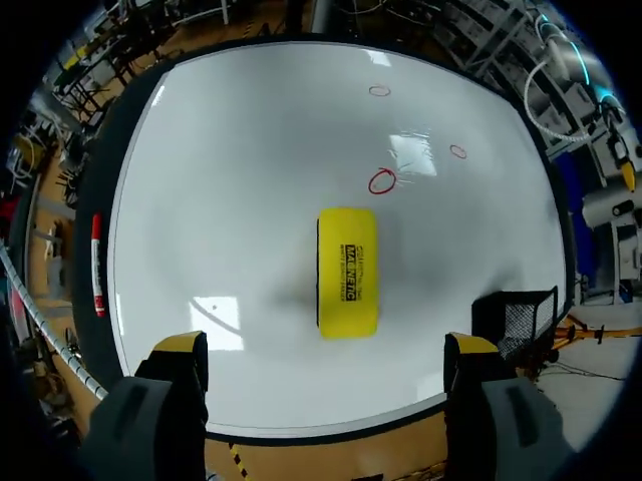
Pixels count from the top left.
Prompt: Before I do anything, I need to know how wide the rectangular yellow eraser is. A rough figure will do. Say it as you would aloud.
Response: Two inches

